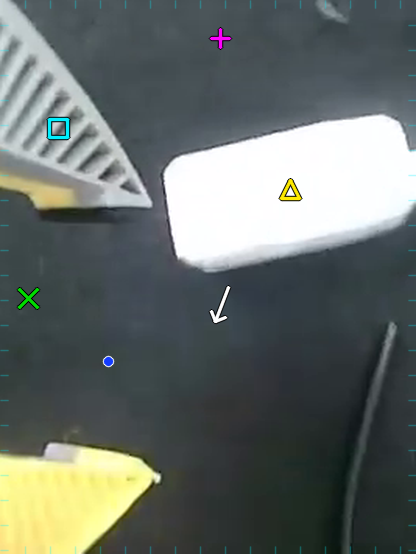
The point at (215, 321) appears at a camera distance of 167 mm.
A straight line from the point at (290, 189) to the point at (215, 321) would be 44 mm long.
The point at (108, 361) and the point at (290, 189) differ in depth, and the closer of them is the point at (290, 189).
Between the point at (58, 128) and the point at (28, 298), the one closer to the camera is the point at (58, 128).
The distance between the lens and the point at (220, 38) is 167 mm.
